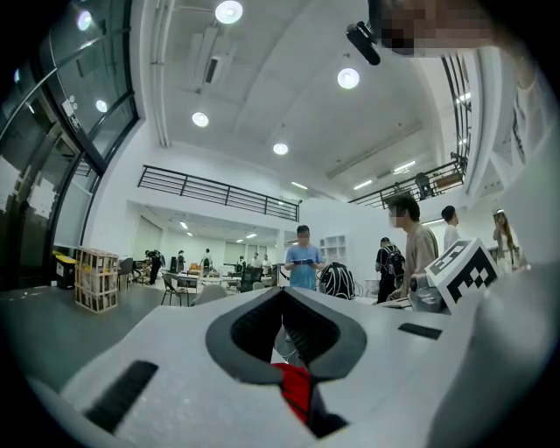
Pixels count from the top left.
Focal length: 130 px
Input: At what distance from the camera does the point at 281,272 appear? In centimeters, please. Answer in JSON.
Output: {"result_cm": 379.6}
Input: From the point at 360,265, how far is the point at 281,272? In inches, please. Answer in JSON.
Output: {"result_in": 86.8}
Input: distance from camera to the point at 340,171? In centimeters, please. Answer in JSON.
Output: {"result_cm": 618.6}
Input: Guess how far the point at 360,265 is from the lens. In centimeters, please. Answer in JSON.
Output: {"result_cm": 288.1}
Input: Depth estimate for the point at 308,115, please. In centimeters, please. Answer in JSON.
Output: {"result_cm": 379.8}
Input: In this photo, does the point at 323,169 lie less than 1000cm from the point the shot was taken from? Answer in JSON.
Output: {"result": true}
